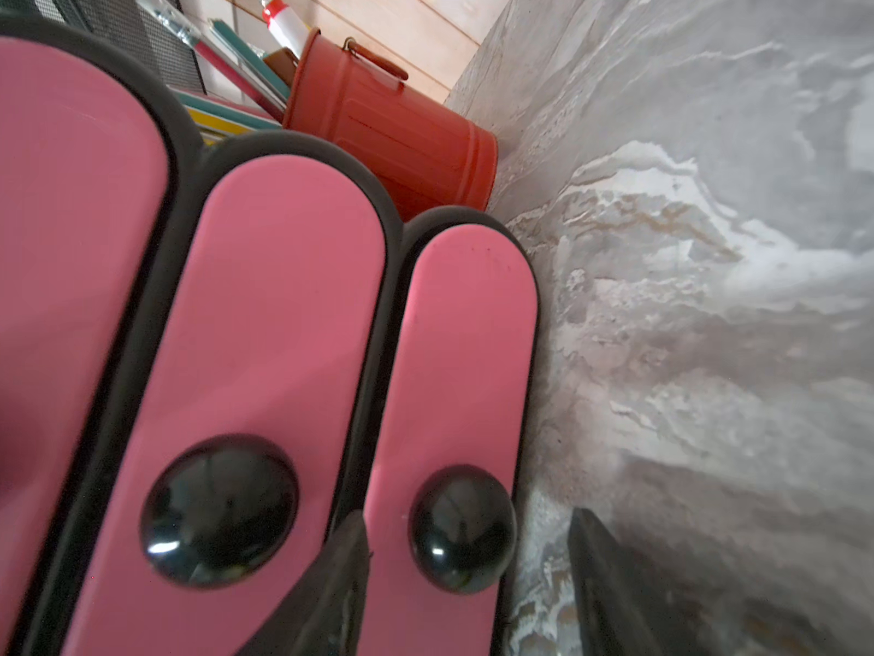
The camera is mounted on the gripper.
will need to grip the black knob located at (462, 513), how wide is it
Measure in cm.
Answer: 3.1 cm
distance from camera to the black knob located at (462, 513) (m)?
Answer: 0.104 m
